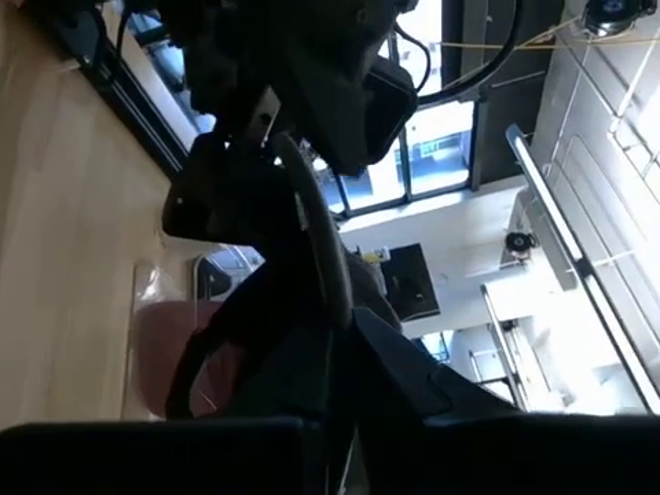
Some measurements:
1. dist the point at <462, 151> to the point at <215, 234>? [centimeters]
about 455.4 cm
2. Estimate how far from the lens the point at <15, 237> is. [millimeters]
about 341 mm
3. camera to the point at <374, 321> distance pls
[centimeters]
about 9.6 cm
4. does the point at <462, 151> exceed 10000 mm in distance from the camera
no
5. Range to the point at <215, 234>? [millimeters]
about 237 mm
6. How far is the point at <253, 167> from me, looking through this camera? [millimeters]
about 195 mm
